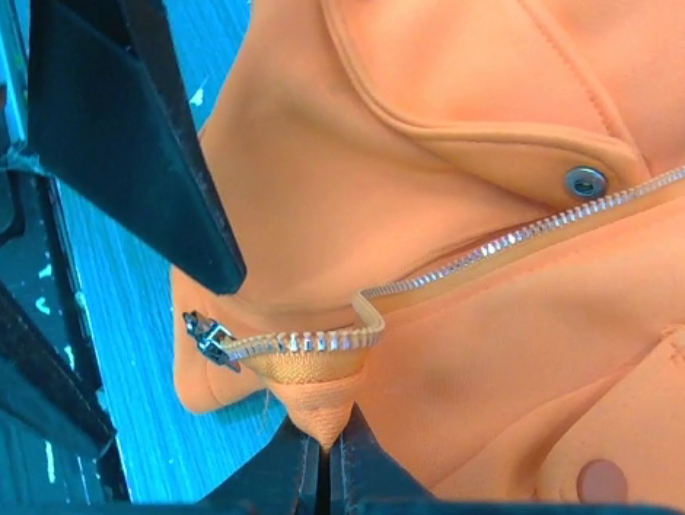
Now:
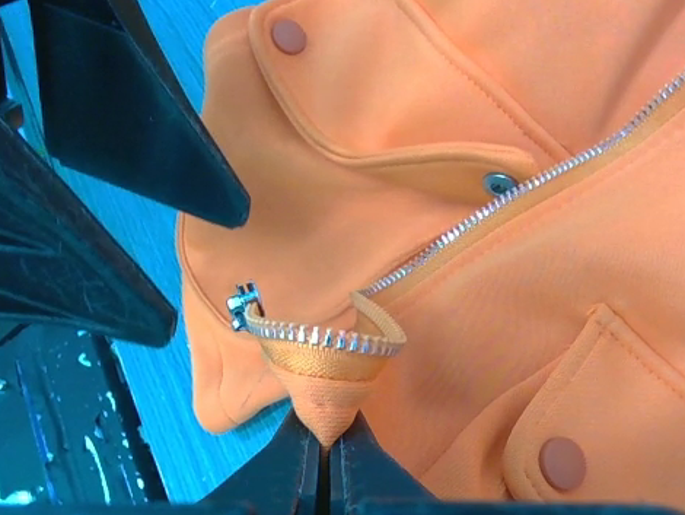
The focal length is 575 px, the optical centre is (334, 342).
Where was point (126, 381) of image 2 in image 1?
[90, 336]
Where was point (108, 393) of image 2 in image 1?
[67, 346]
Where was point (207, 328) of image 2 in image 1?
[197, 294]
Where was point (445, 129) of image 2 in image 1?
[526, 110]
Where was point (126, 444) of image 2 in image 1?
hidden
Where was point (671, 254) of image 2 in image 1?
out of view
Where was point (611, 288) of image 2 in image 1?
out of view
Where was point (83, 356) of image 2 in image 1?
[42, 301]
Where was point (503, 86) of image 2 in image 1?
[598, 76]
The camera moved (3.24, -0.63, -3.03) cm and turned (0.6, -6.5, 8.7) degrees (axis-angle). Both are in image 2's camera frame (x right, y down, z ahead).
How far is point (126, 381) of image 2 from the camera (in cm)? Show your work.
Match in image 1: (90, 336)
Lens distortion: small
With the camera's turn undone = (90, 336) rotated by (-0.6, 6.5, -8.7) degrees = (166, 373)
Parallax in x = 166 - 126 = 40 px
Pixels from centre = 166 - 334 = -168 px
Depth = (focal length × move right - pixels from centre × move ahead) / parallax = (575 × 3.24 - (-168) × (-3.03)) / 40 = (1863 - 509.04) / 40 = 1353.96 / 40 = 33.8 cm
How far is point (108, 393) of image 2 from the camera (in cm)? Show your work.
Match in image 1: (67, 346)
Lens distortion: small
With the camera's turn undone = (67, 346) rotated by (-0.6, 6.5, -8.7) degrees = (146, 385)
Parallax in x = 146 - 108 = 38 px
Pixels from centre = 146 - 334 = -188 px
Depth = (focal length × move right - pixels from centre × move ahead) / parallax = (575 × 3.24 - (-188) × (-3.03)) / 38 = (1863 - 569.64) / 38 = 1293.36 / 38 = 34.0 cm
